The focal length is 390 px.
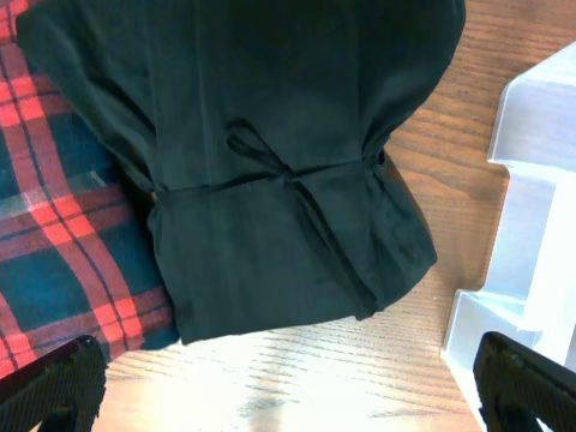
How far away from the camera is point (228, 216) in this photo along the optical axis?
262mm

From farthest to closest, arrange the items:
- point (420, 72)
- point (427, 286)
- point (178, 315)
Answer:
point (427, 286) > point (178, 315) > point (420, 72)

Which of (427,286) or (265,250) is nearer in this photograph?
(265,250)

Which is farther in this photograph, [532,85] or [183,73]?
[532,85]

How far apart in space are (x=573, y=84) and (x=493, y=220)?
111 millimetres

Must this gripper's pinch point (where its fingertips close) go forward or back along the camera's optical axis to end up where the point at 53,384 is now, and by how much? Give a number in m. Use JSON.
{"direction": "back", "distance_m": 0.018}

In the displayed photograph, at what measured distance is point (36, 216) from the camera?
24.9 cm

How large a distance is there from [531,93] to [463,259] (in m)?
0.133

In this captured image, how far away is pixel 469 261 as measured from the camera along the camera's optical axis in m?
0.310

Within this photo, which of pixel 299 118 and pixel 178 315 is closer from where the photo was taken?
pixel 299 118

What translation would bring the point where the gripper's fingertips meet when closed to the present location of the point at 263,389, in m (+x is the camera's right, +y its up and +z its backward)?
(-0.018, -0.110, -0.226)

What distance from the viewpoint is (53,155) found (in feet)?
0.814

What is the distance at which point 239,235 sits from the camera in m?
0.264

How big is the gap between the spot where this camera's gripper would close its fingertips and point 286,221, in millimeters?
168

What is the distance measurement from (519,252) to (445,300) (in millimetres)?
66

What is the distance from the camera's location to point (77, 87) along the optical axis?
0.246 metres

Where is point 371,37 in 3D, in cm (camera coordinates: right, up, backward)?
(5.1, 11.0, -24.0)

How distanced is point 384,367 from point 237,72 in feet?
0.830

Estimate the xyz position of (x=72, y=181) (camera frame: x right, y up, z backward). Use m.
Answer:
(-0.142, 0.022, -0.253)

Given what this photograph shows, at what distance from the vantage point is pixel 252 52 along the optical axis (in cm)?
24.2

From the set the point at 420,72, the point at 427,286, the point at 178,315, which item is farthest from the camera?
the point at 427,286

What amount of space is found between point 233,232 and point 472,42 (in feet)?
0.740

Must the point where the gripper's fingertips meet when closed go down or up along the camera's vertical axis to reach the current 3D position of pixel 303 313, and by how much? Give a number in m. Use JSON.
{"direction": "down", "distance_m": 0.035}

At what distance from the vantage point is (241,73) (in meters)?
0.244

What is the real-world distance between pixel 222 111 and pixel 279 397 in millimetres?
232

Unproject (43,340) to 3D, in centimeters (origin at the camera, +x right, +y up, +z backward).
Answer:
(-16.7, -8.5, -26.0)

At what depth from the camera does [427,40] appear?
241 mm
